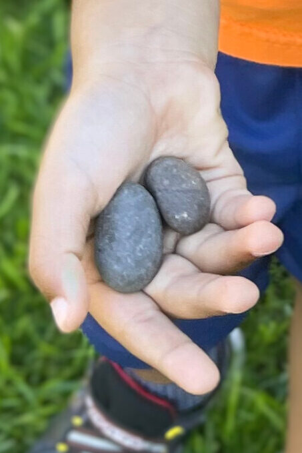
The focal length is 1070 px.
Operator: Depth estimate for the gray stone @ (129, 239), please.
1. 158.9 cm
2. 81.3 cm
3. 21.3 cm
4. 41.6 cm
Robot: 4. 41.6 cm
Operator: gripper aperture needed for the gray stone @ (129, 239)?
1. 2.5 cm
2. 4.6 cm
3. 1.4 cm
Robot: 1. 2.5 cm
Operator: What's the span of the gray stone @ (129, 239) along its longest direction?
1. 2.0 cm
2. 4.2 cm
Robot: 2. 4.2 cm
